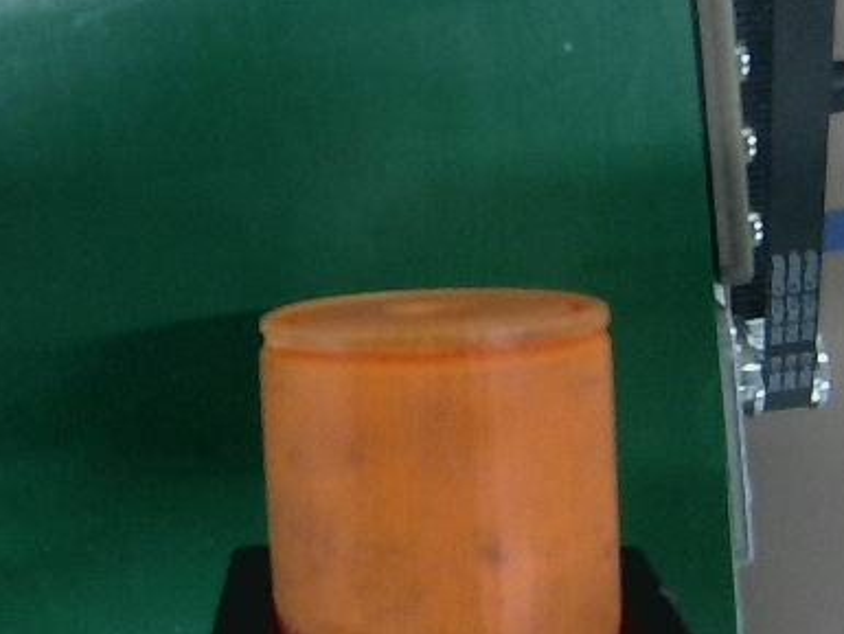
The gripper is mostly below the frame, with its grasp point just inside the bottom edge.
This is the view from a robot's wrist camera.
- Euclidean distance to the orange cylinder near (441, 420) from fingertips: 5.5 centimetres
